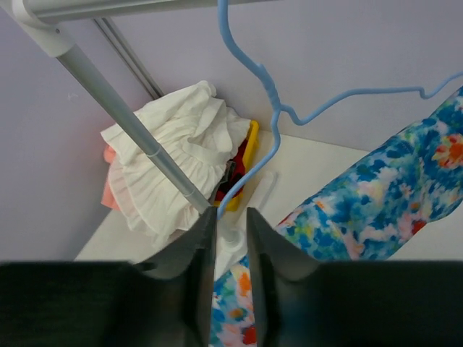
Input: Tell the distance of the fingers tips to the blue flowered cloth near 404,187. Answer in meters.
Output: Distance is 0.167 meters.
